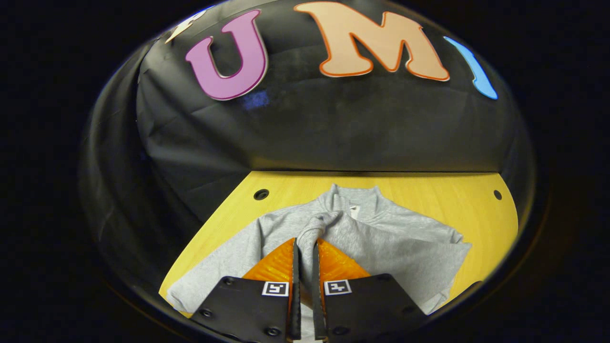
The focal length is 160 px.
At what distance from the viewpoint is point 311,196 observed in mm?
452

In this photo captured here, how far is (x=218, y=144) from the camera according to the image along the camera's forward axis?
46.2 centimetres

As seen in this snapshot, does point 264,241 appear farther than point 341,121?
No

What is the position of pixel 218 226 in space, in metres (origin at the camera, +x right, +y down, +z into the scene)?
(-0.266, 0.176, 0.392)

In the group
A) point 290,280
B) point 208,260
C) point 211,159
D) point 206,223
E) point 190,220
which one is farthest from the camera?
point 190,220

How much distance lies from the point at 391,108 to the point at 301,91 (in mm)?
230

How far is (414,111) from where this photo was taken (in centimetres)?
28.4

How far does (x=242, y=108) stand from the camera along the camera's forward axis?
0.38m

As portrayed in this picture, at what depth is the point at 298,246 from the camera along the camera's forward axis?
119 mm

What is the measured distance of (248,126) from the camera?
42.6cm

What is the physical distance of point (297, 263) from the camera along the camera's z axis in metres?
0.09

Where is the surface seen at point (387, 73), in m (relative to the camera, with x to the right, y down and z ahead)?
(0.191, -0.270, 0.240)

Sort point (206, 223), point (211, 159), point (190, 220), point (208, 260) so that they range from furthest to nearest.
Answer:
1. point (190, 220)
2. point (211, 159)
3. point (206, 223)
4. point (208, 260)

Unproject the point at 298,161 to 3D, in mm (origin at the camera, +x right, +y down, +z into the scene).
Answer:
(-24, -53, 504)

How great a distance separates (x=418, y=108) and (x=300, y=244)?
0.42 m

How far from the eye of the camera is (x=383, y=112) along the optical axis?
1.042ft

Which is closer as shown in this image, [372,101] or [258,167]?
[372,101]

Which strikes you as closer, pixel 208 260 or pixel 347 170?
pixel 208 260

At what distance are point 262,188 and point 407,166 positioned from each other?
49.1 cm

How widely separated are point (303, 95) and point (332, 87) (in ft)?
0.26

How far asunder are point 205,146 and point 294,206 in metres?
0.40

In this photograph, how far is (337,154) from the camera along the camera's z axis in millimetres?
444

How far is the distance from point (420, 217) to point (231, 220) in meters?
0.51
